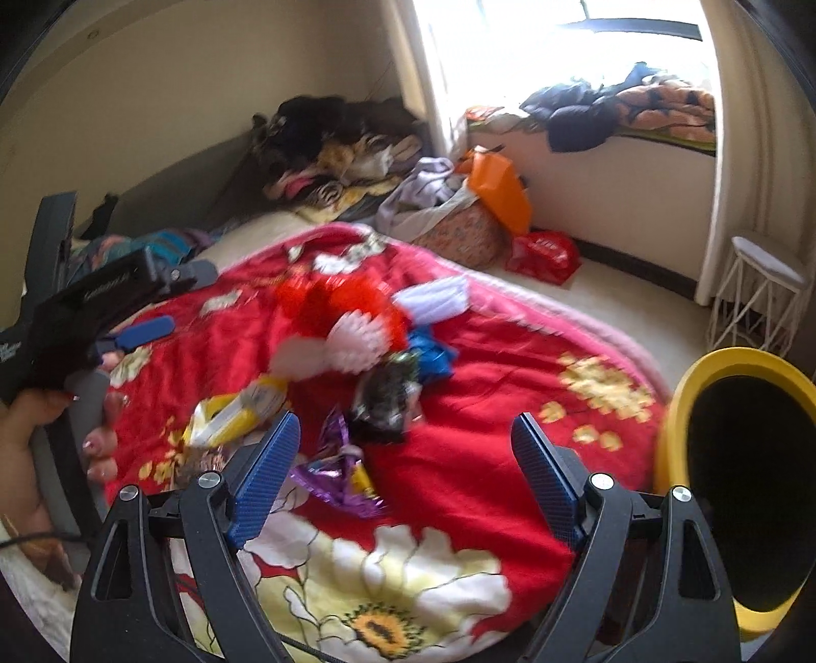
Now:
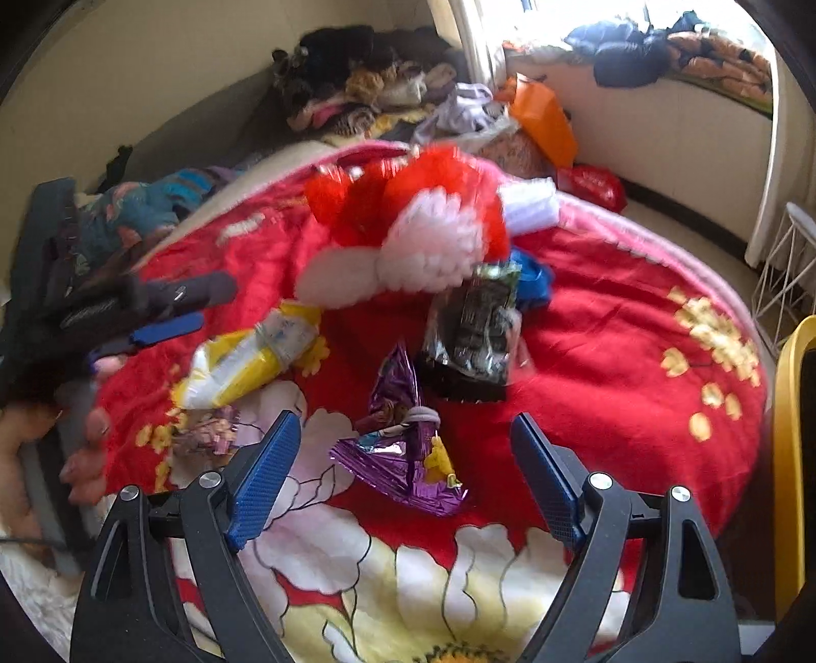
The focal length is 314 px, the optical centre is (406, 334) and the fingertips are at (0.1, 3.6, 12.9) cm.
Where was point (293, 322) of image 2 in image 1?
[267, 389]
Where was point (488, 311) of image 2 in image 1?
[397, 384]
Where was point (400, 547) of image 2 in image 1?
[338, 538]
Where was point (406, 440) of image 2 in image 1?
[340, 467]
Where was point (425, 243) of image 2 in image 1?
[347, 344]
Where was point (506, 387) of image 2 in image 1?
[403, 434]
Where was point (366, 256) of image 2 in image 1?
[317, 346]
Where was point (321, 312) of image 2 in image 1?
[288, 383]
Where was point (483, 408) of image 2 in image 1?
[392, 447]
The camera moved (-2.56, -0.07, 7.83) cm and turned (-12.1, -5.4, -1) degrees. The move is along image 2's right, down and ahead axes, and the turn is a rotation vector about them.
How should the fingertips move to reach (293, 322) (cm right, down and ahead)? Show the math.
Match in image 1: (267, 389)
Lens distortion: small
Corrected for the turn = (267, 389) rotated by (12.1, 5.4, 1) degrees = (302, 319)
Shift in x = 302 - 293 = 9 px, too small to triangulate
Depth by eye ≈ 19.2 cm
Right of the camera ≈ -7.2 cm
Down from the camera ≈ -0.8 cm
Offset = (right, down, depth) - fingertips = (-7.2, -0.8, 19.2) - (0.1, 3.6, 12.9) = (-7.3, -4.4, 6.3) cm
Would closing now pinch that exact spot? no
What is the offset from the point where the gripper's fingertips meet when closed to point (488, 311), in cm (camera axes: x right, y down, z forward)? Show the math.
Match in image 1: (397, 384)
Lens distortion: small
Corrected for the turn = (397, 384) rotated by (12.1, 5.4, 1) degrees = (426, 317)
Shift in x = 426 - 488 = -62 px
Pixels from centre = 426 - 406 = 20 px
Depth = (focal length · move right - pixels from centre · move ahead) / shift = (314 · (-2.56) - 20 · 7.83) / (-62) = (-803.84 - 156.6) / (-62) = -960.44 / (-62) = 15.5 cm
Right of the camera ≈ 4.2 cm
Down from the camera ≈ -1.2 cm
Offset = (right, down, depth) - fingertips = (4.2, -1.2, 15.5) - (0.1, 3.6, 12.9) = (4.1, -4.8, 2.6) cm
Would closing now pinch that exact spot? no
